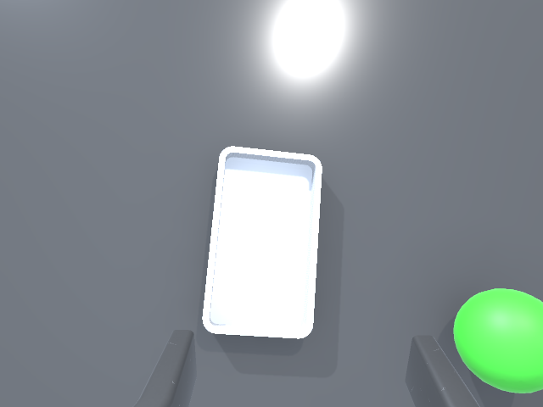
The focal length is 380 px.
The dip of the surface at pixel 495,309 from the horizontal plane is 62 degrees.
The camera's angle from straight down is 11 degrees.
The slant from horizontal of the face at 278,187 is 0 degrees.
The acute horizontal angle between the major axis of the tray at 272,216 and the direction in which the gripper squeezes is 87 degrees.
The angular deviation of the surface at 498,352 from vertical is 40 degrees.
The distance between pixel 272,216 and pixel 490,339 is 4 inches.
